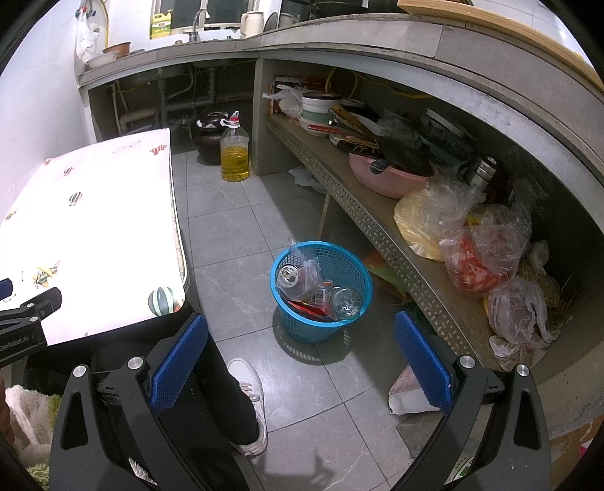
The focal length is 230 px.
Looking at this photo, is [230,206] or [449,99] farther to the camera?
[230,206]

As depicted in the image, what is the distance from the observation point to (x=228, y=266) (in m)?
0.81

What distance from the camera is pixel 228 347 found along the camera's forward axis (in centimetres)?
61.6

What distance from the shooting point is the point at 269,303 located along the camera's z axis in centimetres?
73.1

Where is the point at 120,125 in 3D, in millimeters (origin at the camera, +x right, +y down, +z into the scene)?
(-1289, -902, 1125)

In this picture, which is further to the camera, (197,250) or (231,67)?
(231,67)

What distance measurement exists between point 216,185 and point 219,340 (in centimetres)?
83.1

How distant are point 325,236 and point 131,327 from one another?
0.72m

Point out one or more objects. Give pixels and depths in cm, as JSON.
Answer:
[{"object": "low shelf", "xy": [362, 212], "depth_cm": 52.3}, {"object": "paper bag", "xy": [410, 393], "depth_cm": 46.0}, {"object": "oil bottle", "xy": [235, 151], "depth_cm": 108.5}, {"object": "blue plastic basket", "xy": [351, 264], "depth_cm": 61.8}]

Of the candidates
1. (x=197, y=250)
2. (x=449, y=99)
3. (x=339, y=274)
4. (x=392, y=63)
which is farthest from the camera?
(x=197, y=250)

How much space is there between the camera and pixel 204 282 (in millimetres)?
753

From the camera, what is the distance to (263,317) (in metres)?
0.70

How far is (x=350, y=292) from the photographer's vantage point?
49.4cm

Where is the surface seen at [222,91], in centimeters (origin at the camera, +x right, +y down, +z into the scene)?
(-51.3, -106.0, 122.8)

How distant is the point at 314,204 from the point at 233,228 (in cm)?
41.2

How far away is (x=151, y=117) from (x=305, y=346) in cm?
176.2

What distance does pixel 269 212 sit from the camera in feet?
3.42

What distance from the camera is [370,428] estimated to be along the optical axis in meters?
0.48
